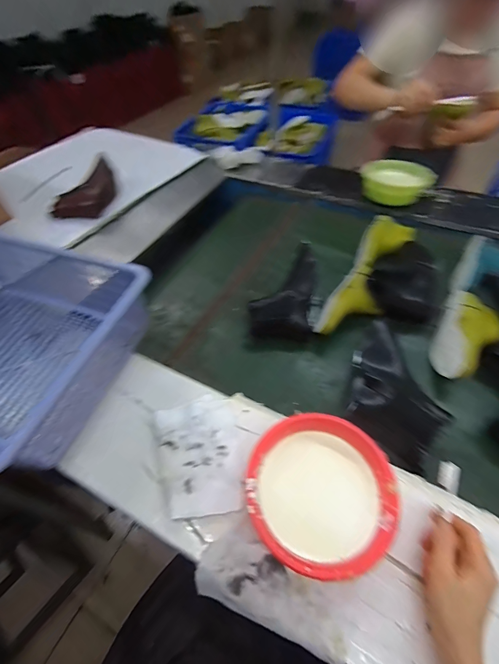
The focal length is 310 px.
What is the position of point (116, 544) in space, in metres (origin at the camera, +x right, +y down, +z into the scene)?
(-0.460, 0.738, 1.091)

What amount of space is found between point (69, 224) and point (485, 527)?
116.2cm

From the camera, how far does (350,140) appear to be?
7.322ft

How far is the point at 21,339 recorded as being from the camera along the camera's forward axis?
2.220 ft

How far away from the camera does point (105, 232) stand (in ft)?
3.04

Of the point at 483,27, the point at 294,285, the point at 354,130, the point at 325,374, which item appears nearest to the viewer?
the point at 325,374

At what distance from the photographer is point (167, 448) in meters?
0.51

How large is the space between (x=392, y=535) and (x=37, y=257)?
0.91 metres

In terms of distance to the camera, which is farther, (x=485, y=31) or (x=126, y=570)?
(x=126, y=570)

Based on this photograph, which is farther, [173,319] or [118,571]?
[118,571]

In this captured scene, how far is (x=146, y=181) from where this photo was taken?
104.3 cm

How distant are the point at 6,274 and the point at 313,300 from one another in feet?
2.40

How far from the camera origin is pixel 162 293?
807 millimetres

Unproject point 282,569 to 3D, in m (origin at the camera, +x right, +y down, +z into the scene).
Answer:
(0.044, 0.316, 0.418)

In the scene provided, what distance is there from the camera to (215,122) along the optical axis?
1.86 metres

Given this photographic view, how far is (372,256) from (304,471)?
22.06 inches

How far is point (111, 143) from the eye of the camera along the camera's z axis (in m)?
1.12

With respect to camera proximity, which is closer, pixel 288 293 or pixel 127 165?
pixel 288 293

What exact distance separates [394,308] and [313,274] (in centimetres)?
18.8

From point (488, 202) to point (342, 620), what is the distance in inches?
45.71

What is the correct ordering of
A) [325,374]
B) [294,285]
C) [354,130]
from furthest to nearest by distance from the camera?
[354,130] → [294,285] → [325,374]

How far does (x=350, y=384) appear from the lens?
612 millimetres

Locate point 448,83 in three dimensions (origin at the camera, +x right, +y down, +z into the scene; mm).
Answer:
(612, -766, 967)
